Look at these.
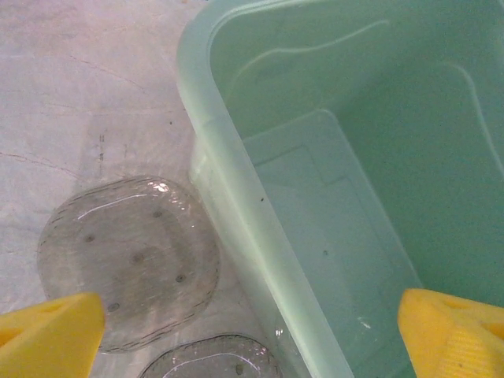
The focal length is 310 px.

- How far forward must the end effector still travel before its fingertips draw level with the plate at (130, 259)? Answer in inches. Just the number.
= 6.4
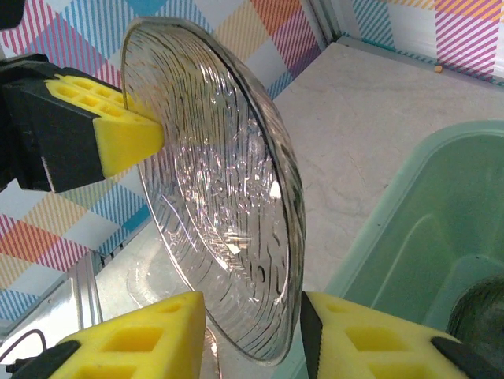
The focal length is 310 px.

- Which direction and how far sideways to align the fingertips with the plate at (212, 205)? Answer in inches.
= left 0.8
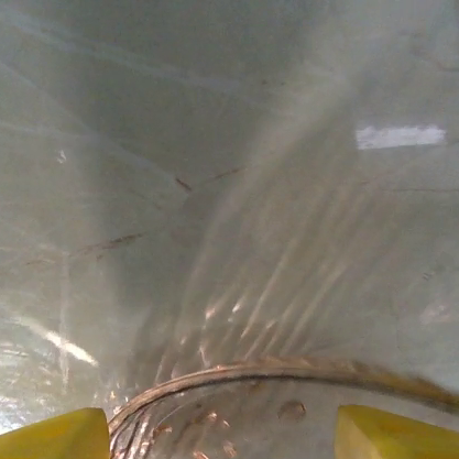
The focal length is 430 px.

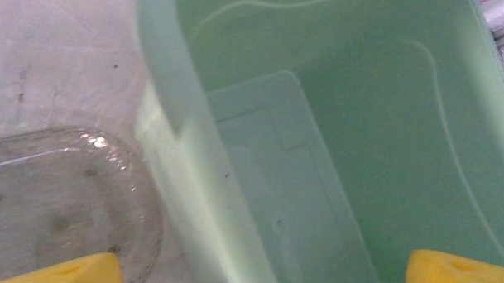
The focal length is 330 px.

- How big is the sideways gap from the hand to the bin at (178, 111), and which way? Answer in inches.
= left 1.1
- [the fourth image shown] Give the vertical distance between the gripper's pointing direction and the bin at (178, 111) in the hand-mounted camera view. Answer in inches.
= up 1.3
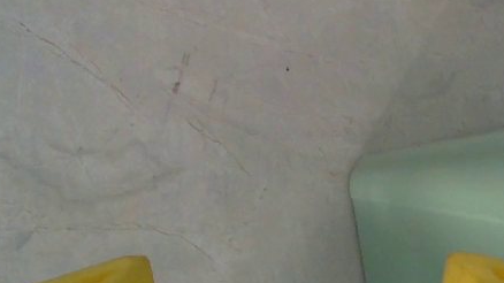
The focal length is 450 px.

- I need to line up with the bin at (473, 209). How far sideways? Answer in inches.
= right 3.1
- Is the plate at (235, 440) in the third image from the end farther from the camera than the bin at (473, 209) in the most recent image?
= no
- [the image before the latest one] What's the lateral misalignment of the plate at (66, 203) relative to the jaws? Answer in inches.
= left 6.0
